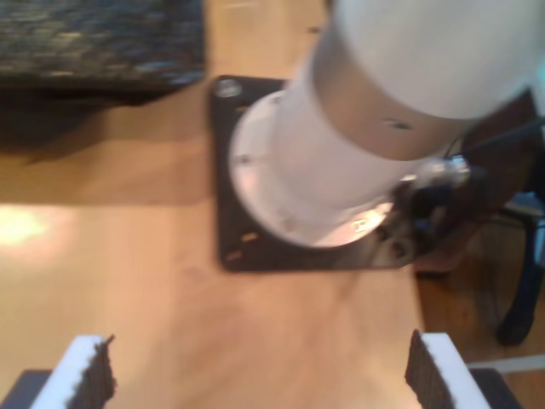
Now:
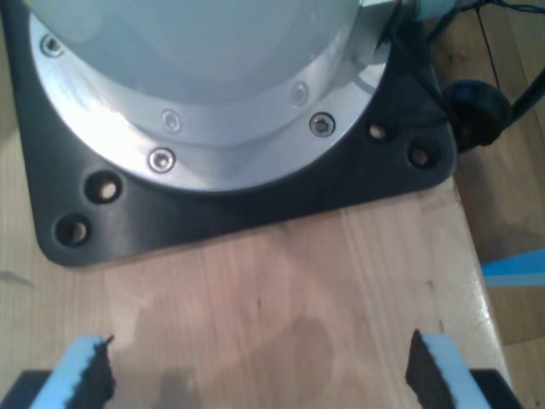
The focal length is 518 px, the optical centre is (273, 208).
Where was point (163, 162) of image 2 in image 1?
[289, 226]
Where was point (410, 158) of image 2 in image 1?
[392, 250]
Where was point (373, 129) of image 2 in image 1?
[379, 232]
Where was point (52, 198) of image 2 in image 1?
[225, 234]
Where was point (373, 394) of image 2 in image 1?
[366, 363]
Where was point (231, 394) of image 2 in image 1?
[297, 351]
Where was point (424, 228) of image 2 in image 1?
[396, 286]
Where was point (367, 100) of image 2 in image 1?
[380, 219]
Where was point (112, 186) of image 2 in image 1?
[255, 234]
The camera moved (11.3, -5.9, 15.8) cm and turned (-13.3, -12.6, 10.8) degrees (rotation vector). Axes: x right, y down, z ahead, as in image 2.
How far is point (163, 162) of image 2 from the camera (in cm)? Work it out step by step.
Same point in image 1: (289, 226)
Lens distortion: small
With the camera's turn undone = (289, 226) rotated by (13.3, 12.6, -10.8) degrees = (399, 88)
Disparity in x = 399 - 163 = 236 px
Pixels from centre = 399 - 273 = 126 px
Depth = (focal length * move right - pixels from centre * move ahead) / disparity = (518 * 11.3 - 126 * 15.8) / 236 = (5853.4 - 1990.8) / 236 = 3862.6 / 236 = 16.4 cm
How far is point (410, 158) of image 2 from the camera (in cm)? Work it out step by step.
Same point in image 1: (392, 250)
Lens distortion: small
With the camera's turn undone = (392, 250) rotated by (13.3, 12.6, -10.8) degrees = (518, 91)
Disparity in x = 518 - 410 = 108 px
Pixels from centre = 518 - 273 = 245 px
Depth = (focal length * move right - pixels from centre * move ahead) / disparity = (518 * 11.3 - 245 * 15.8) / 108 = (5853.4 - 3871) / 108 = 1982.4 / 108 = 18.4 cm
